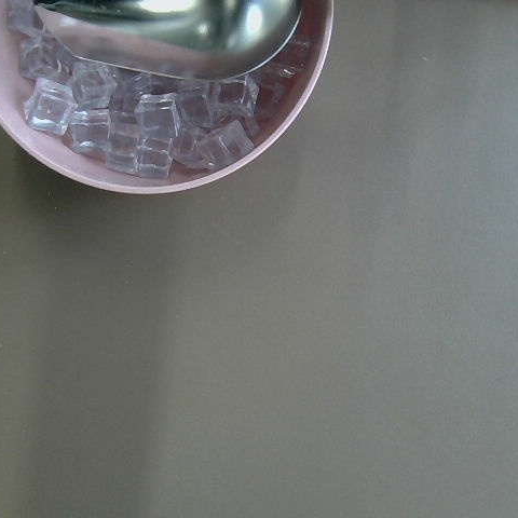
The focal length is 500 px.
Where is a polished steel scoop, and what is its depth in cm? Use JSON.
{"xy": [178, 38], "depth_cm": 26.1}
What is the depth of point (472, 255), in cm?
36.0
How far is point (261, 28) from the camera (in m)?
0.252
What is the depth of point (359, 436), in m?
0.364
